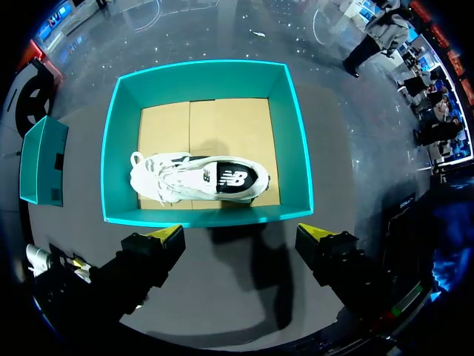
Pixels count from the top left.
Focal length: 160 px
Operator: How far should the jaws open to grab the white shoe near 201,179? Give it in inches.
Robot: approximately 3.0in
